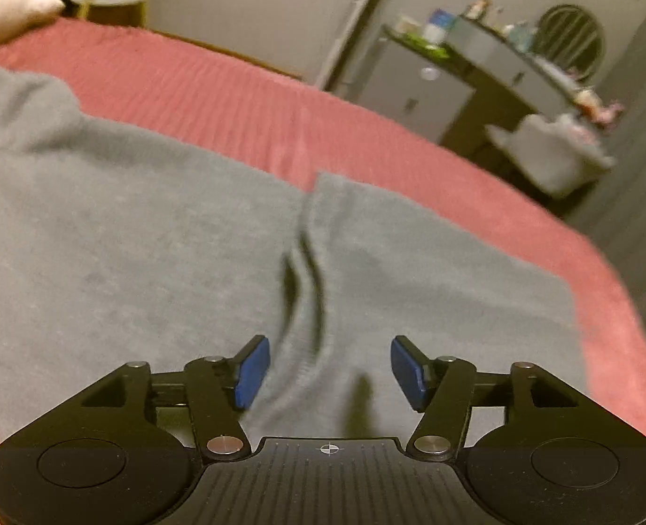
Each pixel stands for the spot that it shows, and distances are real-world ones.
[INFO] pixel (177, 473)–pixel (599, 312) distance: 0.627 m
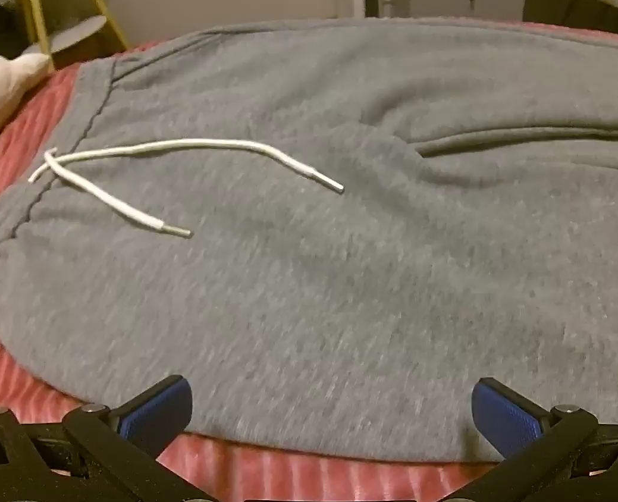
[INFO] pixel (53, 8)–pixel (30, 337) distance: 2.374 m
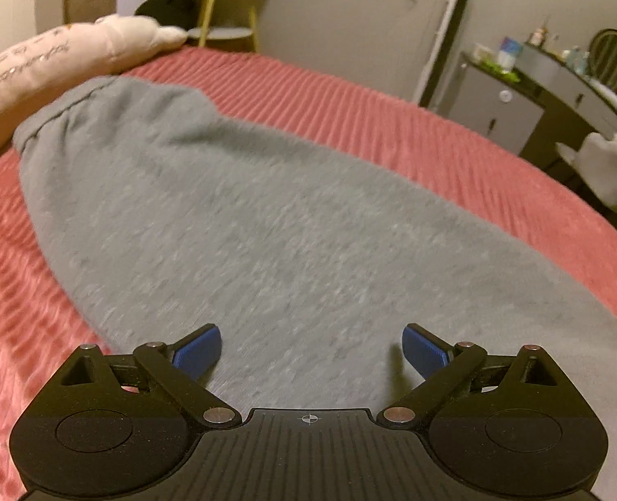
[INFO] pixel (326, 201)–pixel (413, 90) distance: 1.843 m
